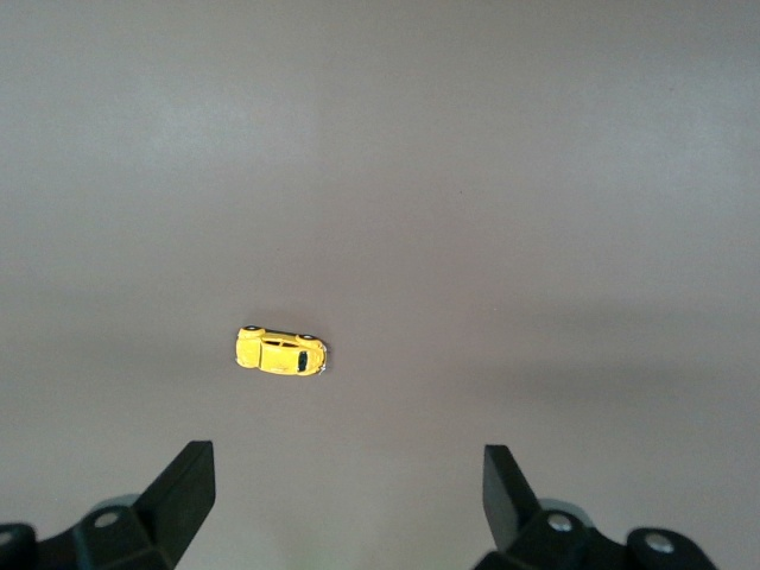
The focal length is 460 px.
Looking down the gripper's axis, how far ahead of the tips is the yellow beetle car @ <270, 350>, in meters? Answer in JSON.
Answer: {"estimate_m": 0.356}
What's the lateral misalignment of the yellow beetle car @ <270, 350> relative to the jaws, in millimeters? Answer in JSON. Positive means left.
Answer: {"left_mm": 114}
